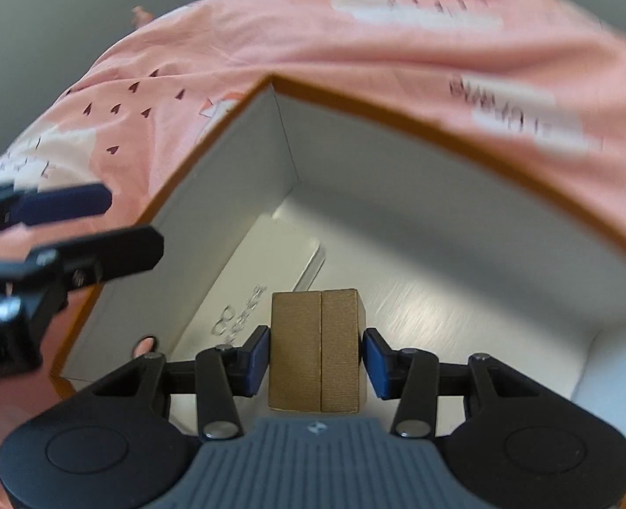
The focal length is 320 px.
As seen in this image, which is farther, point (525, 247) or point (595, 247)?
point (525, 247)

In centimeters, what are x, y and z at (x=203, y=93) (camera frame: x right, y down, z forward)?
(-12.0, -17.5, 31.3)

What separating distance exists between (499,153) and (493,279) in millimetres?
118

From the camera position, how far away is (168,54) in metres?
0.334

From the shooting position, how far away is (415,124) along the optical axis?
0.155m

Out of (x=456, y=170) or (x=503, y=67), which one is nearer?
(x=456, y=170)

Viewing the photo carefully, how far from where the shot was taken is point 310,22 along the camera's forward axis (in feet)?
1.002

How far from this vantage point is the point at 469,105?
0.273m

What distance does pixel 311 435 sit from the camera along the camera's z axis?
5.4 centimetres

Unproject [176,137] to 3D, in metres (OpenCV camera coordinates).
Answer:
(-0.135, -0.115, 0.290)

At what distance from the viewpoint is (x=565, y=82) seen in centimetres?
23.7

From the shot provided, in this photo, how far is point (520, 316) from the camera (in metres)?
0.209

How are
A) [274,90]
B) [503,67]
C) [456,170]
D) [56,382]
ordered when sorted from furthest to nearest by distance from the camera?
[503,67] → [274,90] → [456,170] → [56,382]

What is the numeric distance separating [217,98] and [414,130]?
23.8 cm

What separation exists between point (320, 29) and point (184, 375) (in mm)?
355

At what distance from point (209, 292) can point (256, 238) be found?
2.01 inches

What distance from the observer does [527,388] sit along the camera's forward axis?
0.063 metres

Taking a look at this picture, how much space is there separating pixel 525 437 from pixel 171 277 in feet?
0.623

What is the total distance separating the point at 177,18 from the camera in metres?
0.334

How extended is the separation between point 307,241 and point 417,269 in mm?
84

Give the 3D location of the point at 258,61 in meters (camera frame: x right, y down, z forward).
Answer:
(-0.060, -0.212, 0.313)

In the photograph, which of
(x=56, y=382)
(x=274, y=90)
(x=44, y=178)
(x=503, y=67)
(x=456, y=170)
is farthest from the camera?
(x=503, y=67)
